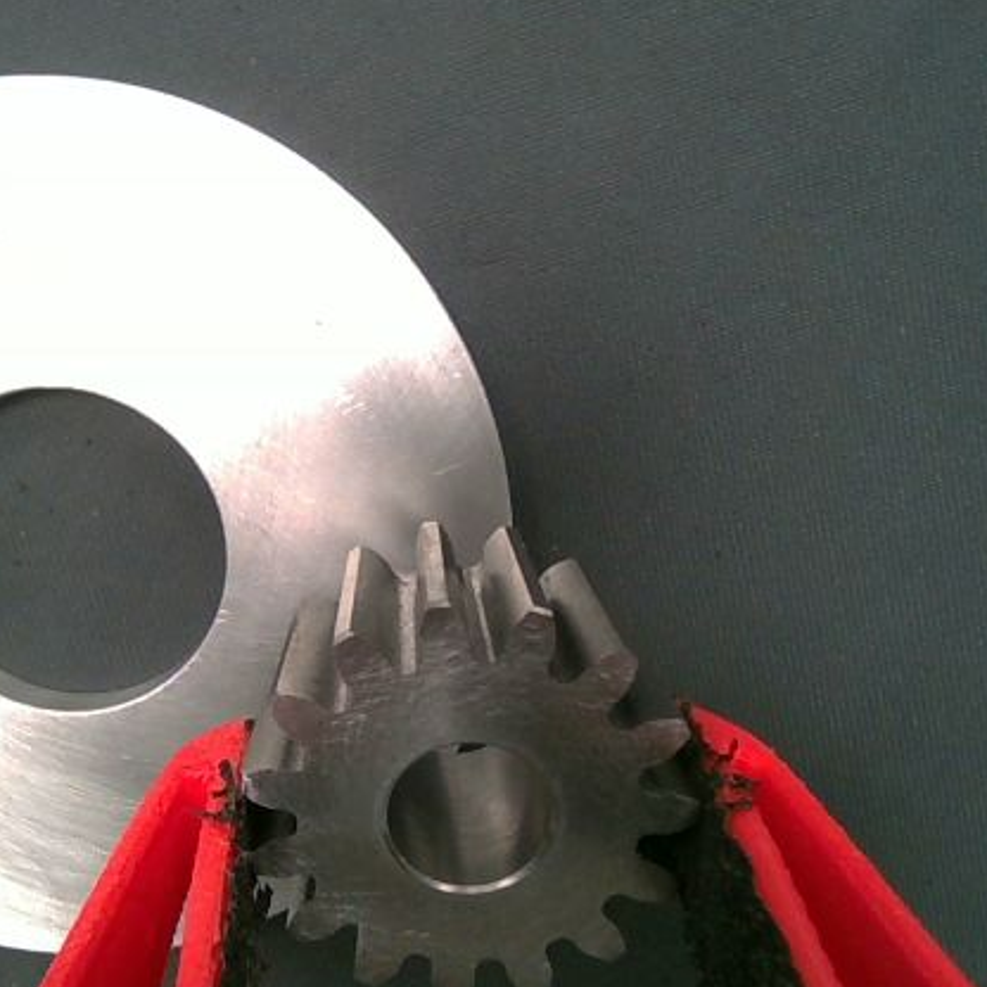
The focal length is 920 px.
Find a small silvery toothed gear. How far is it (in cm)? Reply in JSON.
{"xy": [506, 748], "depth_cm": 8.0}
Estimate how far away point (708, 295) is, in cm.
13.7
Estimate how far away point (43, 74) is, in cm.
13.0
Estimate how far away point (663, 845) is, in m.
0.088
